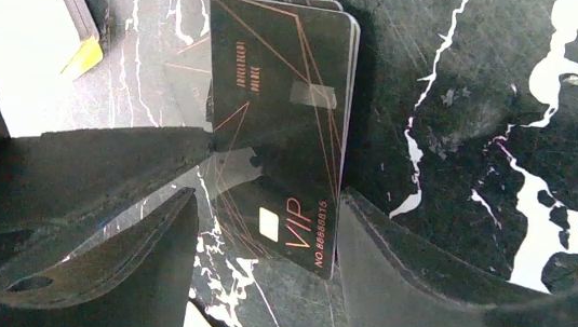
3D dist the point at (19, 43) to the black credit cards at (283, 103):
23cm
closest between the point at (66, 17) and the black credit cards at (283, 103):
the black credit cards at (283, 103)
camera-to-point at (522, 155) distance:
11cm
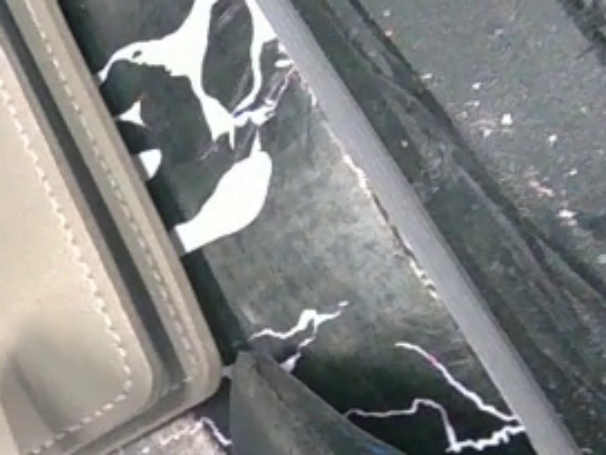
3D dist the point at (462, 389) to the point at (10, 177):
8cm
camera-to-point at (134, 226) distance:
16cm
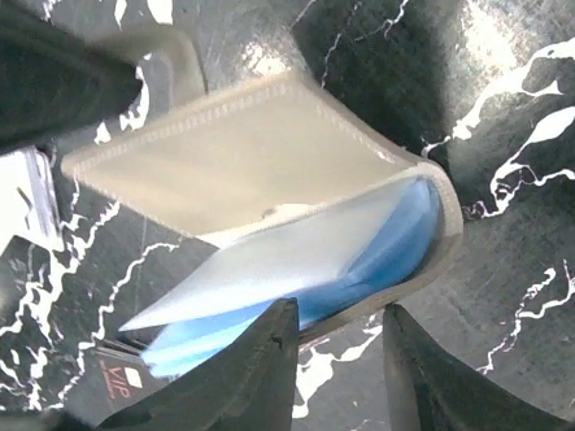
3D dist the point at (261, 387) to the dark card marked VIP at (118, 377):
24cm
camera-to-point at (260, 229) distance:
20cm
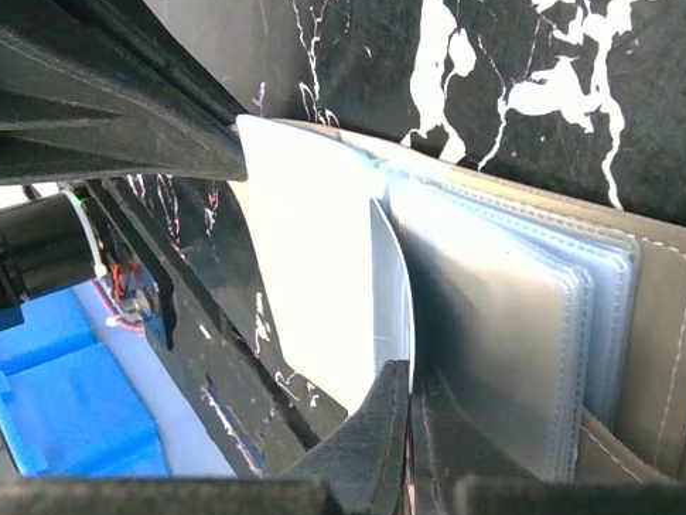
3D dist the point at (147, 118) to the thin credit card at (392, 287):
8cm
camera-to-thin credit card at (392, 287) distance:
15cm
